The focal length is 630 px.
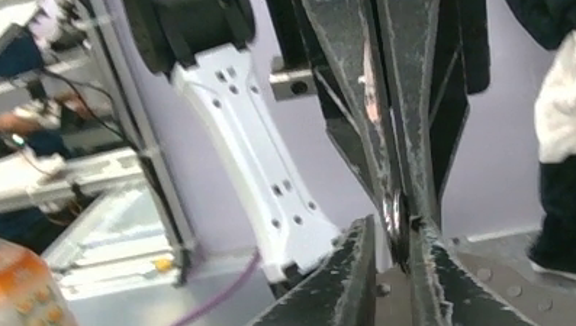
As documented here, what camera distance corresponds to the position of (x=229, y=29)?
536mm

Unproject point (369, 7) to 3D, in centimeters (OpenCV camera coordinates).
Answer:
(2.2, -4.2, 16.8)

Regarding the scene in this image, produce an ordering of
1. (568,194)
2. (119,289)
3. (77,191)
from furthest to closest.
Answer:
(77,191), (119,289), (568,194)

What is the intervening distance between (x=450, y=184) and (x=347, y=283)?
2.436ft

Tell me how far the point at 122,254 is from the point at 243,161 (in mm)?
557

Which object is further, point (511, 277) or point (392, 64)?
point (511, 277)

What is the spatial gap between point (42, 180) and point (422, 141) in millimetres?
1344

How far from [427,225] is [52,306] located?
0.65 meters

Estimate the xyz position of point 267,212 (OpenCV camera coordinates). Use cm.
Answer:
(-1.4, 4.0, 51.9)

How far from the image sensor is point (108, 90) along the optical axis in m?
0.83

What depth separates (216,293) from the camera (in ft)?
2.70

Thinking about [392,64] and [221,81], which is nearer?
[392,64]

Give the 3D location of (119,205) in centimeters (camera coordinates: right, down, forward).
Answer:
(-30.0, 7.7, 122.1)

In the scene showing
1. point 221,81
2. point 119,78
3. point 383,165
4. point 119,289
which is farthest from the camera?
point 119,289

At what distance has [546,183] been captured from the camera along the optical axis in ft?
2.13

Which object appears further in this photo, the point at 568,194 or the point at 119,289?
the point at 119,289

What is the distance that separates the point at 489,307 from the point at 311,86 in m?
0.15

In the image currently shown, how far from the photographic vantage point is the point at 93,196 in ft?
4.40

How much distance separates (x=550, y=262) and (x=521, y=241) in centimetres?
10.5

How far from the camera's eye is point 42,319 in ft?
2.33

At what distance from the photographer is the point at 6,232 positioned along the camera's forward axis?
143.7 centimetres

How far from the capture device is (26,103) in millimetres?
789

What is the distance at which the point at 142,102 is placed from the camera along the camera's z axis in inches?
32.99
